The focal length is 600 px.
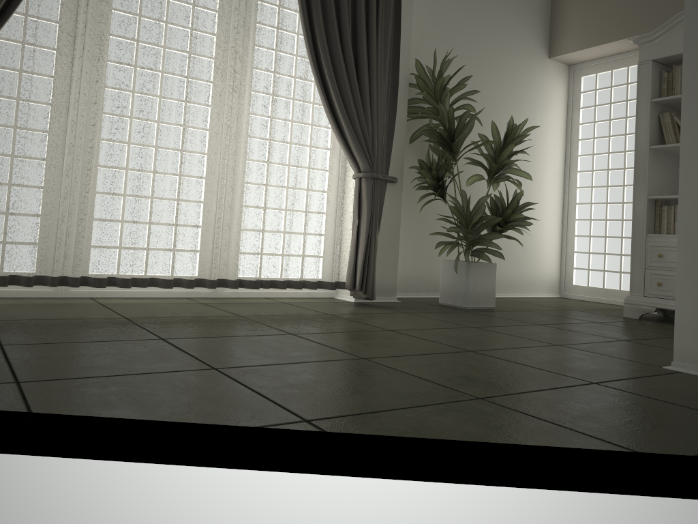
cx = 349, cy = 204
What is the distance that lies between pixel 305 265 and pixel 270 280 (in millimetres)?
311

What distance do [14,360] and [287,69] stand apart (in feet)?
9.00

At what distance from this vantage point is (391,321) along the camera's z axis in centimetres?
353

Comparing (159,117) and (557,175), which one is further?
(557,175)

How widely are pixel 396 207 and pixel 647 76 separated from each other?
223cm

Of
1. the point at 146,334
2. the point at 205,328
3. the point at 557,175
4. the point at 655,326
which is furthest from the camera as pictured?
the point at 557,175

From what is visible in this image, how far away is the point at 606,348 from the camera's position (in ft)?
9.94

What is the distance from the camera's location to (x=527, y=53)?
6154 mm

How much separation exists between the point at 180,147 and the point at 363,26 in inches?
62.4

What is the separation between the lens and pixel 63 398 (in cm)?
157

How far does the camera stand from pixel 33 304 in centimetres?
329

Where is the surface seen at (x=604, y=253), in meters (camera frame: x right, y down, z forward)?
(2.56, 0.48, 6.01)

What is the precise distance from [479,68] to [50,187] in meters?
3.96

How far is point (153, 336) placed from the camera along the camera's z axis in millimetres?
2546

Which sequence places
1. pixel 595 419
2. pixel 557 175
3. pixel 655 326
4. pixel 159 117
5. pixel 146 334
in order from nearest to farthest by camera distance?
pixel 595 419 < pixel 146 334 < pixel 159 117 < pixel 655 326 < pixel 557 175

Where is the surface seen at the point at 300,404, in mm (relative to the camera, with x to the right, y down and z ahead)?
(-132, 548, 1651)

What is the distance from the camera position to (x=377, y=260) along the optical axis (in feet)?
15.4

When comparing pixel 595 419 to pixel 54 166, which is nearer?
pixel 595 419

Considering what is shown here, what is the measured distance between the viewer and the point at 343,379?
1991mm

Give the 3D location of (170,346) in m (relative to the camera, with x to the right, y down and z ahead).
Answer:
(-0.70, 0.55, 2.36)

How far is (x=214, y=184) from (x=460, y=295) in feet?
6.69

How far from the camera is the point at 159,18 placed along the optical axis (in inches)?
145

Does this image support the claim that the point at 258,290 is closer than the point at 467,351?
No
